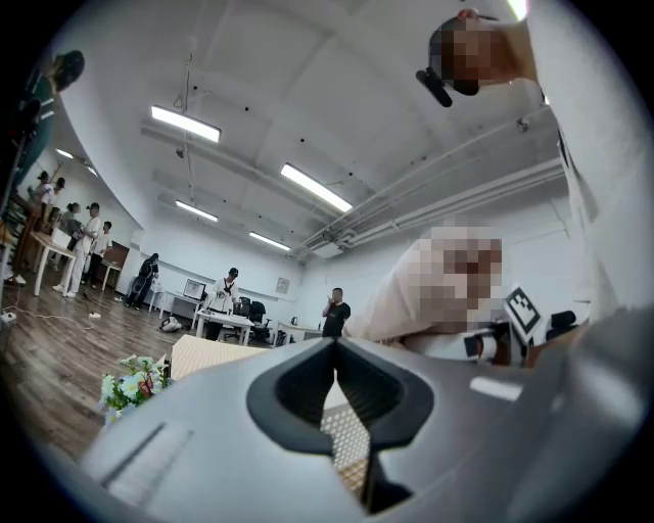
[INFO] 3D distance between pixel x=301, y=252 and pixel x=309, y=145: 3.42 metres
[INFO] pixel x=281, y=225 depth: 4.39 metres
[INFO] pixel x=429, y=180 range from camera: 2.02 metres
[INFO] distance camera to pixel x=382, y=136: 1.93 metres
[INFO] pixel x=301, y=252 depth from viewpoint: 5.16 metres
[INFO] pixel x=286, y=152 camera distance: 2.38 metres
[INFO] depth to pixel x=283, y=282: 5.40 metres
